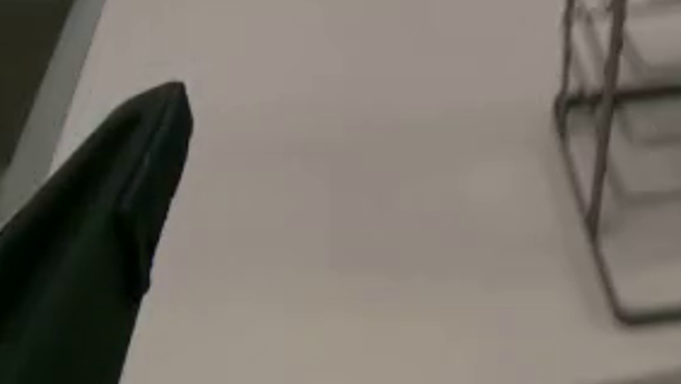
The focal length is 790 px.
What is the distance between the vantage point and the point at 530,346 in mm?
334

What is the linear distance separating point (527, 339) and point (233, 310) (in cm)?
13.4

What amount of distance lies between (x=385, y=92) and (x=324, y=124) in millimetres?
43

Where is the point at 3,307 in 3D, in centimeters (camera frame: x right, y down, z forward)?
(-3.6, 1.3, 9.2)

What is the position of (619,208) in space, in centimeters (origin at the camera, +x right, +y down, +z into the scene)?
(13.7, 0.9, 37.6)

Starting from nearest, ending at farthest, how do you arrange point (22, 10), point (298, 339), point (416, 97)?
point (298, 339) → point (416, 97) → point (22, 10)

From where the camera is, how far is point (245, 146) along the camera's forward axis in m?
0.456

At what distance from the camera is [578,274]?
0.357 meters

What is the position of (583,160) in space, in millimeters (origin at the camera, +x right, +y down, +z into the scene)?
(128, -16, 406)

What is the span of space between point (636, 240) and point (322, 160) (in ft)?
0.564

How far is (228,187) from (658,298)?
227 millimetres

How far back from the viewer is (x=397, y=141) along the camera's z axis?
0.441 meters

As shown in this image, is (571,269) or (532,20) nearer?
(571,269)

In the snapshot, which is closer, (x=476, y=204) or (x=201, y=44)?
(x=476, y=204)

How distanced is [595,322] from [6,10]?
524 millimetres

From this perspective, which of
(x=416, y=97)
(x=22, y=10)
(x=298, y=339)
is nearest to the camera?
(x=298, y=339)

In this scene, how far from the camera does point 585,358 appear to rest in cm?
32.4

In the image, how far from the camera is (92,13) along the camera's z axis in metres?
0.590

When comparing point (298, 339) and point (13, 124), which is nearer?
point (298, 339)

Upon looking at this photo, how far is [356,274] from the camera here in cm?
37.8

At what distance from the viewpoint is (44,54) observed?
665 mm

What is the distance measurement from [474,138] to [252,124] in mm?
130

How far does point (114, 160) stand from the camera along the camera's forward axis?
0.113 m
